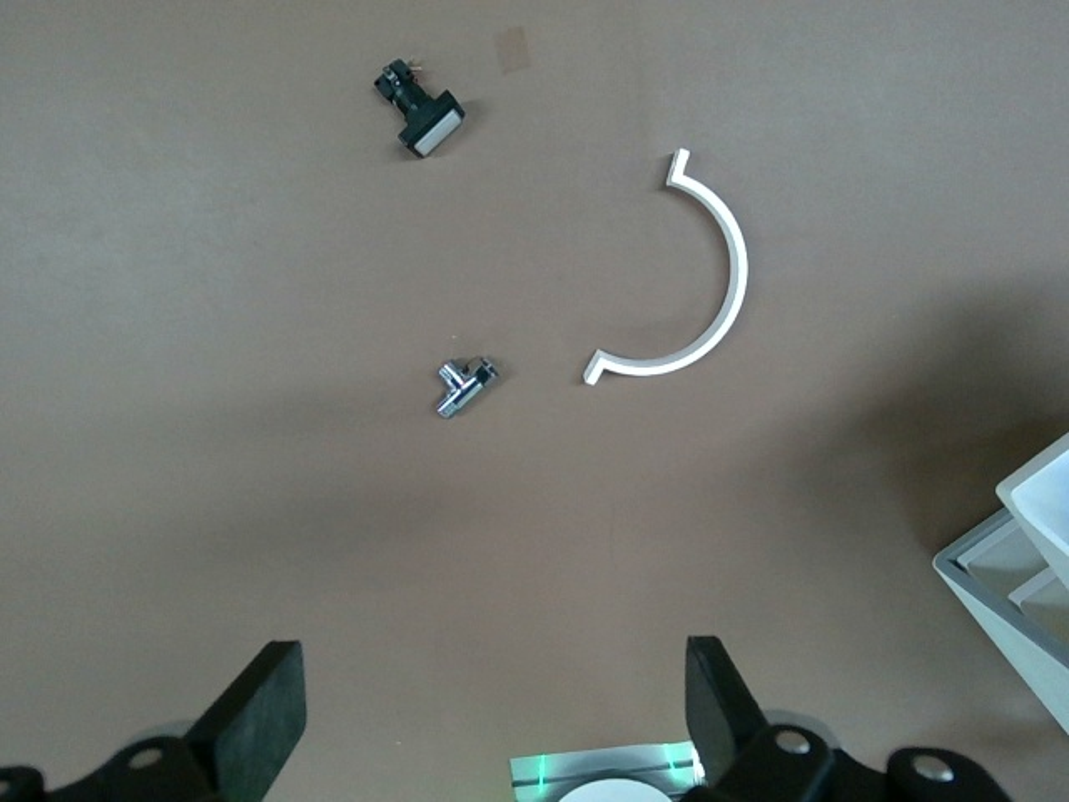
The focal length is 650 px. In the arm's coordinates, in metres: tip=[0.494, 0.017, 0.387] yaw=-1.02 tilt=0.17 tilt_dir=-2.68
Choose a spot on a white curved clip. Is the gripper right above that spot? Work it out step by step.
White curved clip: at (603, 360)
Where the gripper would land: (533, 361)
Error right in the image ≈ 0.056 m
Error up in the image ≈ 0.004 m
Image right, in the arm's axes = (cos(yaw), sin(yaw)) = (cos(-1.02), sin(-1.02)) = (0.523, -0.852)
Image up, in the arm's axes = (-sin(yaw), cos(yaw)) = (0.852, 0.523)
Move = error right × image right + error up × image up = 0.056 × (0.523, -0.852) + 0.004 × (0.852, 0.523) = (0.033, -0.046) m
Target = tip + move = (0.494, 0.017) + (0.033, -0.046) = (0.527, -0.029) m
Distance to move = √(0.033² + (-0.046)²) = 0.057 m
Lined up (within 0.02 m)? 0.057 ≥ 0.02, so no
